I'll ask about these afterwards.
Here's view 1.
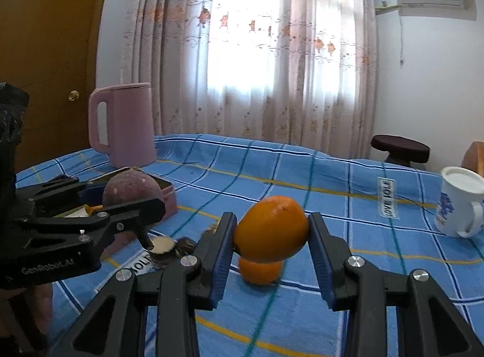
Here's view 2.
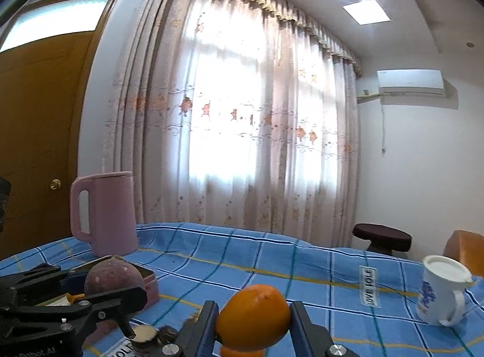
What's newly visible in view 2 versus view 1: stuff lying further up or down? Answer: up
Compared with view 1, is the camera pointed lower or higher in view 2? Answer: higher
